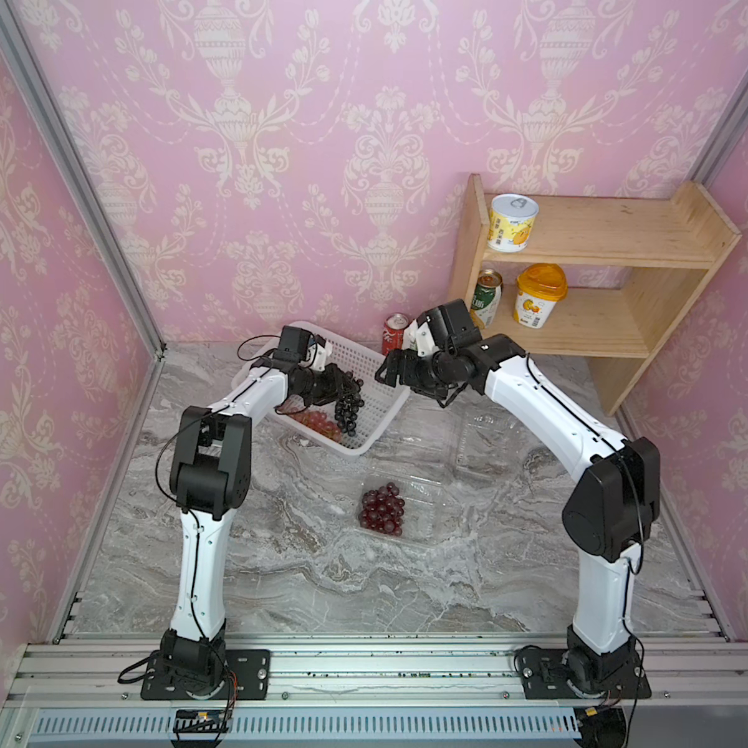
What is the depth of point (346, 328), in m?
1.226
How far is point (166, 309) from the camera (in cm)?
118.2
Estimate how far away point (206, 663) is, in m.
0.649
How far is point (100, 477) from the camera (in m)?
1.010
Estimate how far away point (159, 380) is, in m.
1.179
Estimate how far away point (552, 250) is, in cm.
77.1
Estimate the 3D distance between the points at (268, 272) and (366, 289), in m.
0.237
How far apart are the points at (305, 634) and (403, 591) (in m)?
0.188
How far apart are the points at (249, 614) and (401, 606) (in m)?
0.269
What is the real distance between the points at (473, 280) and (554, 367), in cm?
50.2
